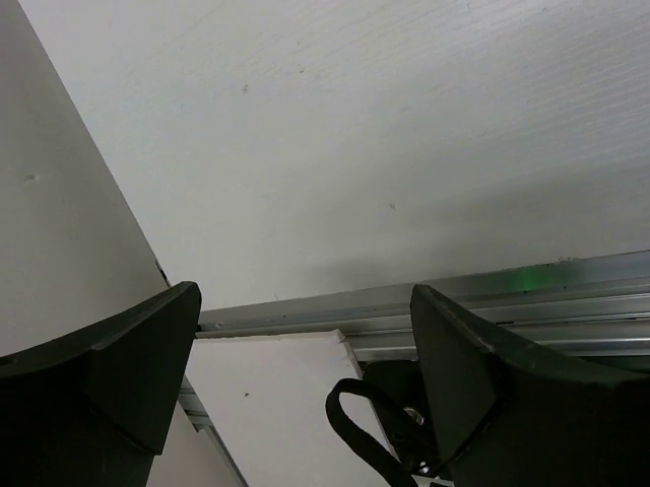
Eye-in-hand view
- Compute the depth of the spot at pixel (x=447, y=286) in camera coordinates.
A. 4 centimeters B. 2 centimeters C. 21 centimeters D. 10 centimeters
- C
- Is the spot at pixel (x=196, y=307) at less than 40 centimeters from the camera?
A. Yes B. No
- A
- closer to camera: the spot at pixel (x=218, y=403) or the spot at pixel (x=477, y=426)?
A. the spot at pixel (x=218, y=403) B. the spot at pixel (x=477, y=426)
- B
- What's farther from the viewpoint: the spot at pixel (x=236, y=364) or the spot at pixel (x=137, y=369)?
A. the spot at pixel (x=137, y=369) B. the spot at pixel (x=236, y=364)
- B
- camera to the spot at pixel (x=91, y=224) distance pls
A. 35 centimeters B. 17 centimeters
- A
